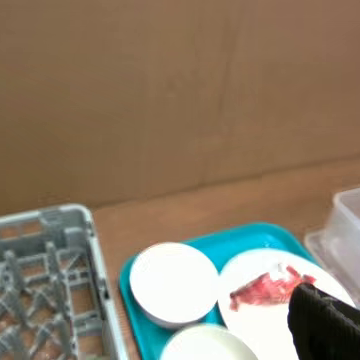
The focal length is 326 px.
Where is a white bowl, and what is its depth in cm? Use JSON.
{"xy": [173, 283], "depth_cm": 44.4}
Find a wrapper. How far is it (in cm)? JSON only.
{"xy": [266, 288], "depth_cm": 46.6}
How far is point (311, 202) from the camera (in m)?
0.637
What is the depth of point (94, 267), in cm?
41.8
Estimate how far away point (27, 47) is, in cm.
40.7
